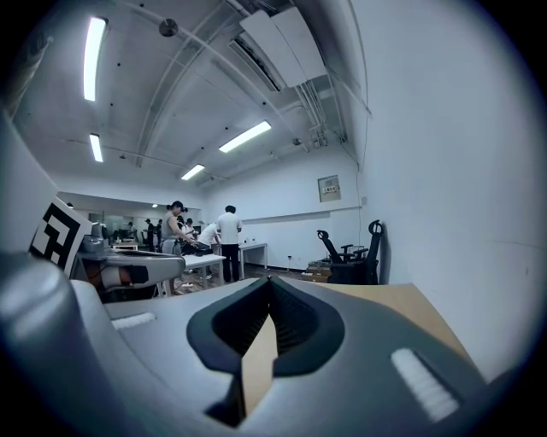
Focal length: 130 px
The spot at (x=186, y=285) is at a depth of 209 centimeters.
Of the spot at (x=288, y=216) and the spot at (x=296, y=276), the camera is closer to the spot at (x=296, y=276).
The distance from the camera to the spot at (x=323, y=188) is 263 centimeters.
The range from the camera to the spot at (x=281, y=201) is 318 centimeters.
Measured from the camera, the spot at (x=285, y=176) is 314 centimeters away.
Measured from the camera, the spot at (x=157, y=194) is 359 centimeters away.
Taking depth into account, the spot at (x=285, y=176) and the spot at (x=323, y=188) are 99 centimeters apart.
